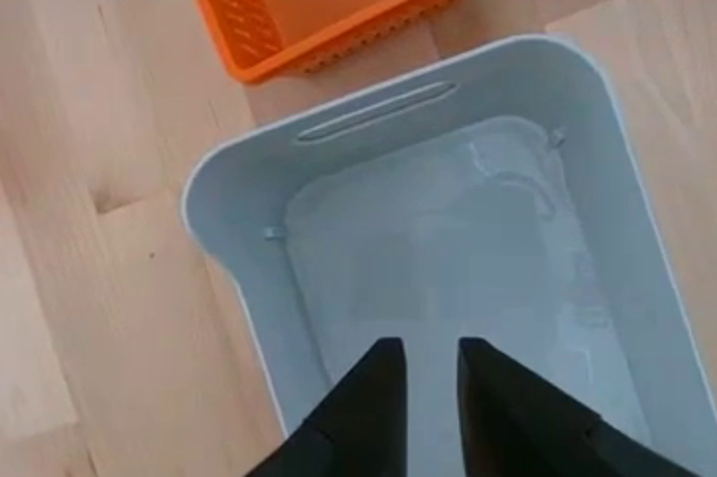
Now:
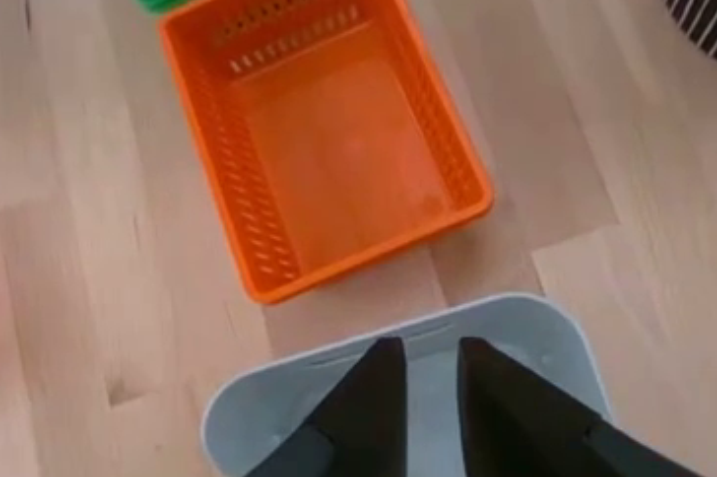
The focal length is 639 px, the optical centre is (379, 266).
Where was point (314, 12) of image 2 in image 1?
out of view
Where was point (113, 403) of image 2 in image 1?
[100, 211]
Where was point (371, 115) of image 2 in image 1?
out of view
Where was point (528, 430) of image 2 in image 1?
on the gripper
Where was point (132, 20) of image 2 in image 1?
out of view
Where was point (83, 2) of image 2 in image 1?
out of view
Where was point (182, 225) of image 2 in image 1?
[153, 14]
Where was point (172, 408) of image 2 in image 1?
[162, 215]
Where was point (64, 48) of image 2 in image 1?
out of view
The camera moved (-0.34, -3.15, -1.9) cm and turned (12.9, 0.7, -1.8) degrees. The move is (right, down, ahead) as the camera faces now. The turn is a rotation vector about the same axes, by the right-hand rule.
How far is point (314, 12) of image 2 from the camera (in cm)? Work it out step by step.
In image 1: out of view, so can't triangulate
Estimated depth ~ 32.8 cm
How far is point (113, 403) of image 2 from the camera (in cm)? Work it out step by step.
In image 1: (100, 211)
Lens distortion: small
With the camera's turn undone = (100, 211) rotated by (-12.9, -0.7, 1.8) degrees = (89, 347)
Shift in y = 347 - 403 = -56 px
Pixels from centre = 347 - 266 = 81 px
Depth = (focal length * move down - pixels from centre * move ahead) / shift = (639 * (-3.15) - 81 * (-1.9)) / (-56) = (-2012.85 - (-153.9)) / (-56) = -1858.95 / (-56) = 33.2 cm
